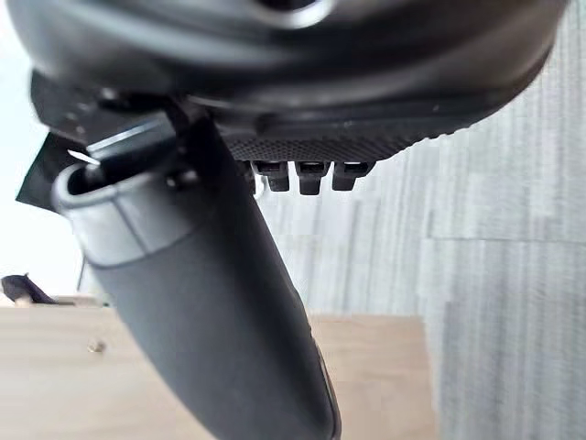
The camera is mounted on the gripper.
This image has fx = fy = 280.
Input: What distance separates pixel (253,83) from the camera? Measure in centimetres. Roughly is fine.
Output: 5cm
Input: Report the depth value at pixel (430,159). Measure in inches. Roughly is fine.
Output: 27in
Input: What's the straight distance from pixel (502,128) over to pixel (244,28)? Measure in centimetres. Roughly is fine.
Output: 70cm
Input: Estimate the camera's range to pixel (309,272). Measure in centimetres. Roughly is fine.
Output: 93cm
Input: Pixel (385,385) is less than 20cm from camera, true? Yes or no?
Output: no
